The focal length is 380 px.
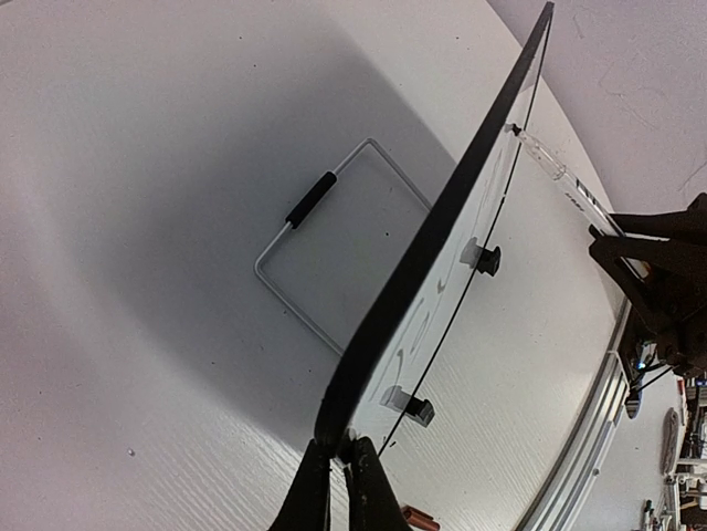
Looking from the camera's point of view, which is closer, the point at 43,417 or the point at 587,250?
the point at 43,417

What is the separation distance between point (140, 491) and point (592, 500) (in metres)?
0.558

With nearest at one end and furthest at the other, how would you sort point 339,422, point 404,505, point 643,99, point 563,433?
point 339,422 → point 404,505 → point 563,433 → point 643,99

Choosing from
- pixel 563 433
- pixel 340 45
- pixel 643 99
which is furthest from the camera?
pixel 643 99

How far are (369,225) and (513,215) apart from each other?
0.660 ft

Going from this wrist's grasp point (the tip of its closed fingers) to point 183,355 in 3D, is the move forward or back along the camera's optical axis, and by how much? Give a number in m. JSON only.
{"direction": "forward", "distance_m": 0.118}

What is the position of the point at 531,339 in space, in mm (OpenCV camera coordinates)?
(205, 88, 370)

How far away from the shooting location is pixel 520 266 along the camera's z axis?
38.5cm

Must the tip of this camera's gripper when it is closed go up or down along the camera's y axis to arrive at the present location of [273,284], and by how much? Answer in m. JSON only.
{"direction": "up", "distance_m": 0.034}

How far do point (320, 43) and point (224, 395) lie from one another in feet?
1.035

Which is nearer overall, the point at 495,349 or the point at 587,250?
the point at 495,349

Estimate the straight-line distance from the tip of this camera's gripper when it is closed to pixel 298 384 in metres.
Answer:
0.155

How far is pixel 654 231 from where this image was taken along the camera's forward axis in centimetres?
15.7

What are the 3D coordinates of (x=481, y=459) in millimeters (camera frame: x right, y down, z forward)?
(128, 187, 301)

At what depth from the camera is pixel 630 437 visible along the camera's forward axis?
46.1 cm

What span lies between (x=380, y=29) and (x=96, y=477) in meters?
0.482

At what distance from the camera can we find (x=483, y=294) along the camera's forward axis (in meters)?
0.344

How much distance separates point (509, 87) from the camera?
0.107m

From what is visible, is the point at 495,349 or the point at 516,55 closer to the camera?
the point at 495,349

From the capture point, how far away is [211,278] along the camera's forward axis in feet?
0.757

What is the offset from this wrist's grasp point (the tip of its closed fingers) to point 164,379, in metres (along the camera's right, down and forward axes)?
(-0.109, 0.021, 0.108)

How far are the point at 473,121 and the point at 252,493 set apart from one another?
0.430 meters

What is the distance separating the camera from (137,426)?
0.187m

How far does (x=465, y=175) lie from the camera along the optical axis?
0.081 meters

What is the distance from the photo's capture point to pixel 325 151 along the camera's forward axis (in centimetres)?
29.5

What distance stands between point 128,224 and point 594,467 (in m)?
0.581

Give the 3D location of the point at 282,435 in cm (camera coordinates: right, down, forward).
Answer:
(-4.1, 11.6, 22.7)
